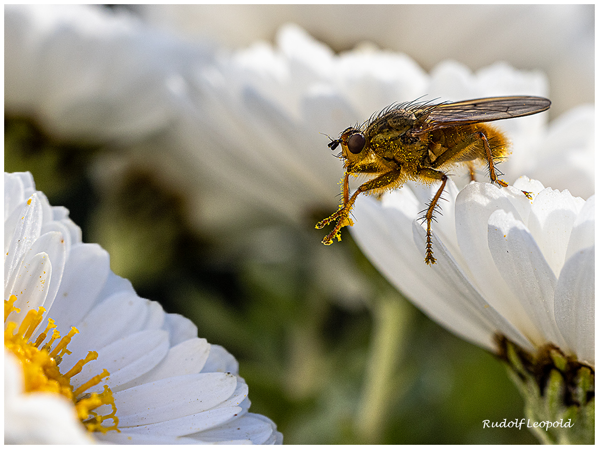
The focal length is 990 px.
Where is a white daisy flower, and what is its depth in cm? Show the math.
Position in the image: (495, 270)
Edges: (363, 196), (593, 326)
Size in the image = √((593 - 363)² + (326 - 196)²) = 264 px
Physical size ≈ 1.1 cm
Distance = focal length · physical size / size in the image = 990 · 1.1 / 264 = 4.1 cm
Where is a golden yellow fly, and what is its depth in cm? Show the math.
Position in the image: (424, 148)
Edges: (316, 225), (548, 100)
Size in the image = √((548 - 316)² + (225 - 100)²) = 264 px
Physical size ≈ 1.3 cm
Distance = focal length · physical size / size in the image = 990 · 1.3 / 264 = 4.9 cm
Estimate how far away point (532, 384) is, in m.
0.045
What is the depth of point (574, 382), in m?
0.044
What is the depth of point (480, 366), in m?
0.065
